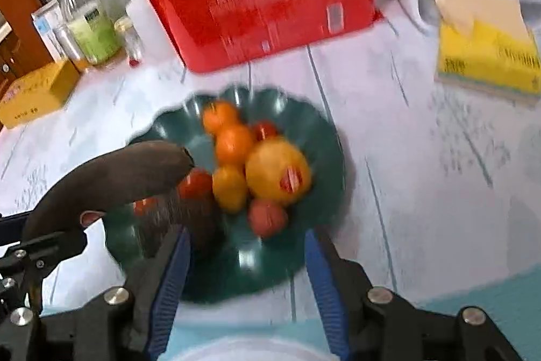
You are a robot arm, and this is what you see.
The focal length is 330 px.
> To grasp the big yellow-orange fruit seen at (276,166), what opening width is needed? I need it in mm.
Maybe 57mm.
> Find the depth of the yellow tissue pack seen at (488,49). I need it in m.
Its depth is about 0.269m.
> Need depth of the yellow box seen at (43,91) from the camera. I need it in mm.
The yellow box seen at (43,91) sits about 491mm away.
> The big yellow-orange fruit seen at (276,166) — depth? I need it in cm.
Maybe 26.0cm.
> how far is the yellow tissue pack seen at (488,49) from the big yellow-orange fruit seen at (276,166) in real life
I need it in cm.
Looks like 26.2cm.
